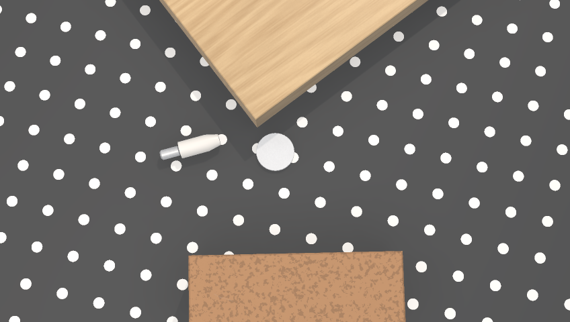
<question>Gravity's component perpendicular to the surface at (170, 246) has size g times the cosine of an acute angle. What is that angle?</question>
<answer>About 0 degrees</answer>
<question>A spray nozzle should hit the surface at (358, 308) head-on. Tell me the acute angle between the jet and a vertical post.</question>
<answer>About 0 degrees</answer>
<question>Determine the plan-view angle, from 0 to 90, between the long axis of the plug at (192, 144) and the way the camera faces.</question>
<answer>About 74 degrees</answer>
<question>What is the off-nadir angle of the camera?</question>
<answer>About 8 degrees</answer>
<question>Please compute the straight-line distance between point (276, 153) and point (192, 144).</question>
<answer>About 46 millimeters</answer>
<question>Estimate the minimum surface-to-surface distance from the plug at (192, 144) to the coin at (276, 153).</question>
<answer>About 20 millimeters</answer>
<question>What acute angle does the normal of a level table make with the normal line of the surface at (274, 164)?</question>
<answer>About 0 degrees</answer>
